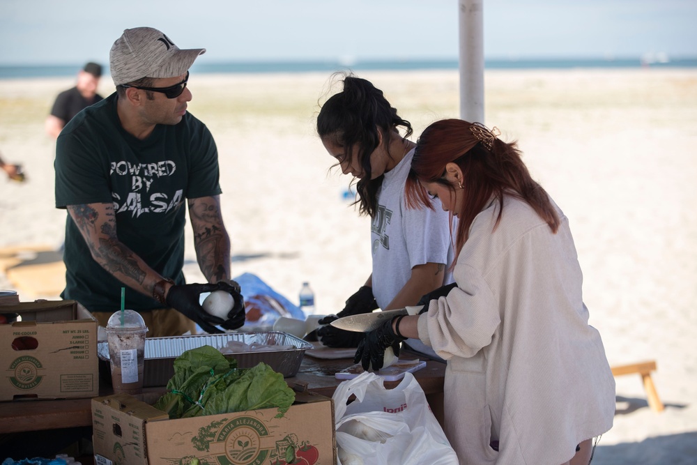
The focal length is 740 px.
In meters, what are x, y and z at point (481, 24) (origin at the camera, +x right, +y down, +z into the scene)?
(0.62, -0.97, 3.48)

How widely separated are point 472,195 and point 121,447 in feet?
3.64

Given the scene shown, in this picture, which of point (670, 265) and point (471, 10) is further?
point (670, 265)

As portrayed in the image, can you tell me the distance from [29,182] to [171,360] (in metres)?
10.2

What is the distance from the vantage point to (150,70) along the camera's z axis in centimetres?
263

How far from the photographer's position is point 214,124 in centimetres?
1823

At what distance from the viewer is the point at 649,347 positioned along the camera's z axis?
542 centimetres

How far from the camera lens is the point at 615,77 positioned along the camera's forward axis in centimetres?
3903

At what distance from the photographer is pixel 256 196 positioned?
35.3 feet

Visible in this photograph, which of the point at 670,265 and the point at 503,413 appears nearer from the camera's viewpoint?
the point at 503,413

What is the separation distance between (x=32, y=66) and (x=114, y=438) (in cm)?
8604

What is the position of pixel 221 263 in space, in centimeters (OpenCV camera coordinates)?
(-53, 13, 307)

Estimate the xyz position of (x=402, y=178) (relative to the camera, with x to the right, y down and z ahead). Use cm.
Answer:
(18, -18, 252)

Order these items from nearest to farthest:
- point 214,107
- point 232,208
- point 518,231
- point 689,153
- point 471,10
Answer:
point 518,231, point 471,10, point 232,208, point 689,153, point 214,107

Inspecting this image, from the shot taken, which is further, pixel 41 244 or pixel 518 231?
pixel 41 244

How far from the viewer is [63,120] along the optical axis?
7.12 meters

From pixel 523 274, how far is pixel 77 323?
121cm

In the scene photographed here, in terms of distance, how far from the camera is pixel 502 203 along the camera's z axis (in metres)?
1.96

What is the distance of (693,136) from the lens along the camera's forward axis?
15.0 meters

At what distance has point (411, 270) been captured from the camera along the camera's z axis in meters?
2.54

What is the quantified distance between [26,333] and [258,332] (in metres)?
0.82

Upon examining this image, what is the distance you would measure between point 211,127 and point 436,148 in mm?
15999

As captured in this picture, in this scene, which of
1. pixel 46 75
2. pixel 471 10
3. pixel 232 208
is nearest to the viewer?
pixel 471 10
